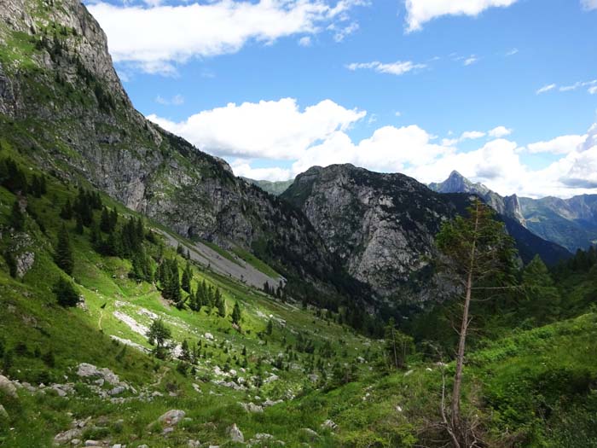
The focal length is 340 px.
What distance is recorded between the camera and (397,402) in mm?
20812

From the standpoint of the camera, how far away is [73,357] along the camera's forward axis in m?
28.8

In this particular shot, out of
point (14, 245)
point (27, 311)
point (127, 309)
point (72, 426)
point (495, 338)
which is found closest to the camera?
point (72, 426)

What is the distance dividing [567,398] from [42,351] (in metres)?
34.5

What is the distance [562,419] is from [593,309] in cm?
2065

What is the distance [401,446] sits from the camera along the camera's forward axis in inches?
566

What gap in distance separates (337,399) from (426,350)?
46.8 m

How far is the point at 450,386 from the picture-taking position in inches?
821

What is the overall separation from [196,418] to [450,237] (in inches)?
652

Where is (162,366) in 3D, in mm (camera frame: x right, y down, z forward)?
(-15762, 16504, 39438)

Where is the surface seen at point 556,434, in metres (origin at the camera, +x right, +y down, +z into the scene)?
(9.52, 7.77, 12.55)

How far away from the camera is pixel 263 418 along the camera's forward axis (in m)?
18.9

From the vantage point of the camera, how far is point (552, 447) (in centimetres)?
1192

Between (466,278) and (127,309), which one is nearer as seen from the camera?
(466,278)

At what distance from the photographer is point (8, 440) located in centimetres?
1320

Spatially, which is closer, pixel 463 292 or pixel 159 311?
pixel 463 292

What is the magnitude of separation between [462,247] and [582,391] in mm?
7980

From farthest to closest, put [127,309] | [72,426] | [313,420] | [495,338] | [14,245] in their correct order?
[127,309] > [14,245] > [495,338] > [313,420] > [72,426]

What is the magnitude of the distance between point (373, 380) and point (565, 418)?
20098 millimetres

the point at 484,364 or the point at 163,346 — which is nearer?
the point at 484,364

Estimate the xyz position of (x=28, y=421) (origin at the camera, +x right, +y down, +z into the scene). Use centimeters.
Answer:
(-1219, 890, 1537)

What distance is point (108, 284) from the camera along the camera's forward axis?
2505 inches

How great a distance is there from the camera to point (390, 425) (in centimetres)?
1612
